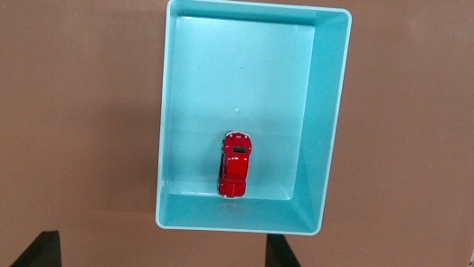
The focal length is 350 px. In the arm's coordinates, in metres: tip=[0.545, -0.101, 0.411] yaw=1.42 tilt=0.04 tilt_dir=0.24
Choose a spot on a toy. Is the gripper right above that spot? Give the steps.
Toy: pixel (234, 163)
Spot straight below the gripper: (176, 112)
Gap right in the image ≈ 0.088 m
Gap up in the image ≈ -0.071 m
Image right, in the arm's axes = (cos(yaw), sin(yaw)) = (cos(1.42), sin(1.42)) = (0.150, 0.989)
Image up, in the arm's axes = (-sin(yaw), cos(yaw)) = (-0.989, 0.150)
Move = gap right × image right + gap up × image up = 0.088 × (0.150, 0.989) + (-0.071) × (-0.989, 0.150) = (0.083, 0.076) m
New position = tip + move = (0.545, -0.101) + (0.083, 0.076) = (0.628, -0.025) m
Distance to move = √(0.083² + 0.076²) = 0.113 m
Lined up (within 0.02 m)? 0.113 ≥ 0.02, so no
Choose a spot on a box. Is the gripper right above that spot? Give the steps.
Box: pixel (322, 114)
Spot straight below the gripper: (176, 112)
Gap right in the image ≈ 0.216 m
Gap up in the image ≈ 0.003 m
Image right, in the arm's axes = (cos(yaw), sin(yaw)) = (cos(1.42), sin(1.42)) = (0.150, 0.989)
Image up, in the arm's axes = (-sin(yaw), cos(yaw)) = (-0.989, 0.150)
Move = gap right × image right + gap up × image up = 0.216 × (0.150, 0.989) + 0.003 × (-0.989, 0.150) = (0.029, 0.214) m
New position = tip + move = (0.545, -0.101) + (0.029, 0.214) = (0.574, 0.113) m
Distance to move = √(0.029² + 0.214²) = 0.216 m
Lined up (within 0.02 m)? 0.216 ≥ 0.02, so no
